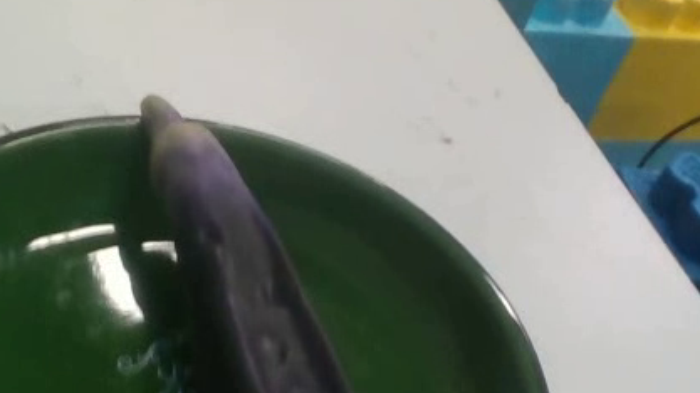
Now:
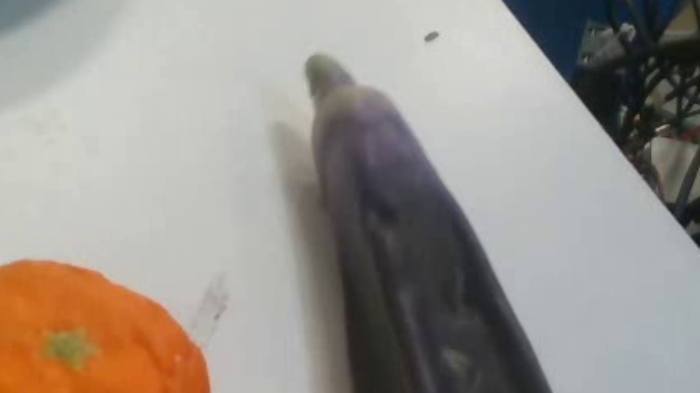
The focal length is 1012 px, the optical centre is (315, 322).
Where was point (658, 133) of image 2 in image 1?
out of view
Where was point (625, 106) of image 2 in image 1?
out of view
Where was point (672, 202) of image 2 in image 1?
out of view
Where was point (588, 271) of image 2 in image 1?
out of view
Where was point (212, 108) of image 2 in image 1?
out of view
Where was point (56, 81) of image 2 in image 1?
out of view
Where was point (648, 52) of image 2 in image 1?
out of view
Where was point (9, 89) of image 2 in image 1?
out of view
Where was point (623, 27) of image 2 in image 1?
out of view
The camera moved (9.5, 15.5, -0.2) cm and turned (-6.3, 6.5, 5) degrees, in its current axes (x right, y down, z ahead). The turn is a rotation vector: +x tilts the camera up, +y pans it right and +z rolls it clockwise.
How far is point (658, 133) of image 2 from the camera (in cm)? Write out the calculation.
Same point in image 1: out of view, so can't triangulate
Estimated depth ≈ 74.0 cm
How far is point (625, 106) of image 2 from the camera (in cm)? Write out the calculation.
Same point in image 1: out of view, so can't triangulate
Estimated depth ≈ 73.5 cm
